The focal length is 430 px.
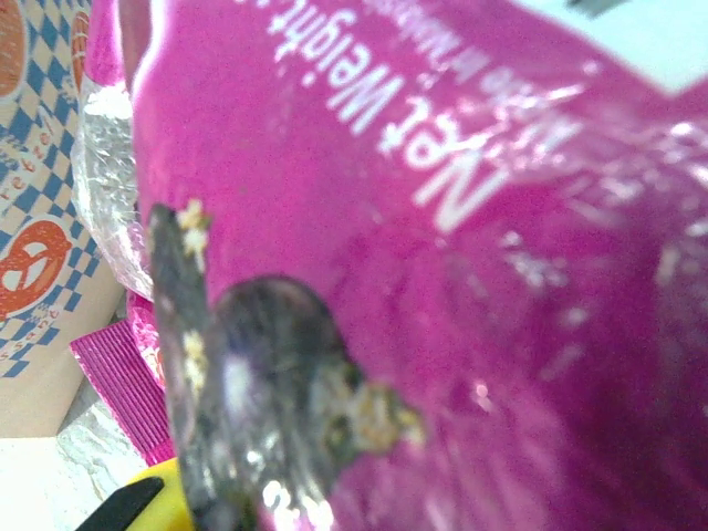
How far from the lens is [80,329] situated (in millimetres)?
283

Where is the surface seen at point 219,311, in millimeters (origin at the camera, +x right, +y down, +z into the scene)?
(-19, 6, 61)

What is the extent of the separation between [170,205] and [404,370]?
0.142ft

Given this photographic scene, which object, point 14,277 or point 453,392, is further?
point 14,277

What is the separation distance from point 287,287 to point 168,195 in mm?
26

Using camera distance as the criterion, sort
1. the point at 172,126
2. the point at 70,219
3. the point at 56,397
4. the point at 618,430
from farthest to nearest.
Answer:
the point at 56,397
the point at 70,219
the point at 172,126
the point at 618,430

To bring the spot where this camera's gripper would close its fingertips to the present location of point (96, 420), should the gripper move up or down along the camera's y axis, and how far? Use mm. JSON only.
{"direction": "down", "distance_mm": 86}

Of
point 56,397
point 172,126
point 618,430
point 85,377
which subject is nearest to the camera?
point 618,430

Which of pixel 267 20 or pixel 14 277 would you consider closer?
pixel 267 20

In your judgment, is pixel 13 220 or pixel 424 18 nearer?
pixel 424 18

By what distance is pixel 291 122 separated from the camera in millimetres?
61

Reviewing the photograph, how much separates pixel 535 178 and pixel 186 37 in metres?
0.058

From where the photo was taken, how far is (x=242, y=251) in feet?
0.200

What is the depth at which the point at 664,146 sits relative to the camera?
4.7cm

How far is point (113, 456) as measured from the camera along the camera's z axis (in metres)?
0.328

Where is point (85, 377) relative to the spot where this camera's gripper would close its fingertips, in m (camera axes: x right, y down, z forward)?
(-0.217, 0.054, 0.250)

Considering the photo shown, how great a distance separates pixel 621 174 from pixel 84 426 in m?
0.398

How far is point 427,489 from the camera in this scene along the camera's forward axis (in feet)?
0.162

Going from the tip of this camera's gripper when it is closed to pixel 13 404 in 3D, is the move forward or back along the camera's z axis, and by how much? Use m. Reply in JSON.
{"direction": "forward", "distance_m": 0.173}

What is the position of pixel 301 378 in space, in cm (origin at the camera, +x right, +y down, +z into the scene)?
(-0.7, 1.4, 5.5)

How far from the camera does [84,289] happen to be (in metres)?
0.266

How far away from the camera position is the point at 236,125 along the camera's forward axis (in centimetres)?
6.4

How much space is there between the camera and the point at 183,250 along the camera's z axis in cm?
6.5

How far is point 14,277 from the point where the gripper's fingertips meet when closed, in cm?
20.8

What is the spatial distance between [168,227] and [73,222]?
0.670ft

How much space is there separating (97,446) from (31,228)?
205 millimetres

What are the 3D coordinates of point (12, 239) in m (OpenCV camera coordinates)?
(-0.159, -0.012, 0.199)
